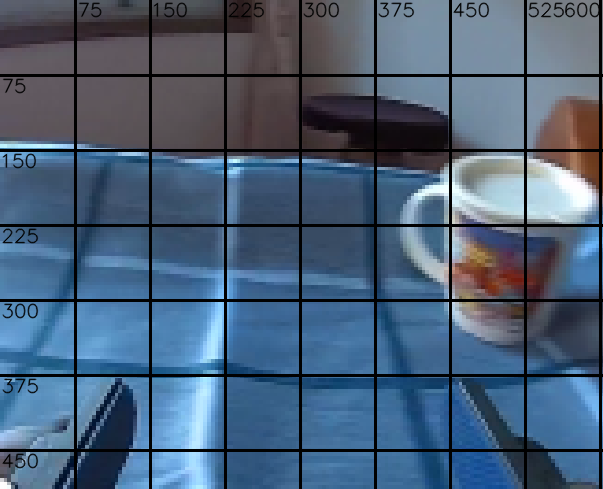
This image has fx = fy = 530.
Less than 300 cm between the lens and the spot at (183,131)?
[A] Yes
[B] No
[A]

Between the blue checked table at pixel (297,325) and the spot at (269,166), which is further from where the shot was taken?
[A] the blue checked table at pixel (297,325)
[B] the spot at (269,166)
[B]

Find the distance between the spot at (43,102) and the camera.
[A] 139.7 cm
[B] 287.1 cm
[A]

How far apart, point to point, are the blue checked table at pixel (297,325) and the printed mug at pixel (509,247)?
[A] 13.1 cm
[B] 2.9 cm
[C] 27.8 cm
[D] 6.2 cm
[A]

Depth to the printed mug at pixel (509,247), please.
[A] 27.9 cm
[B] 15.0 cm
[A]

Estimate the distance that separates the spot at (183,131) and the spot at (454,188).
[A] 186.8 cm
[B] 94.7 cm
[A]

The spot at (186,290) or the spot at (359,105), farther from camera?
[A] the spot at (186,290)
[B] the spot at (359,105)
[B]

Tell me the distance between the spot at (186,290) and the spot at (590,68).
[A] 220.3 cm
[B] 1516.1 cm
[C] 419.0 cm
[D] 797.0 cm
[A]

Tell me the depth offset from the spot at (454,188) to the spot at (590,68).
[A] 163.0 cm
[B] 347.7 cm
[A]

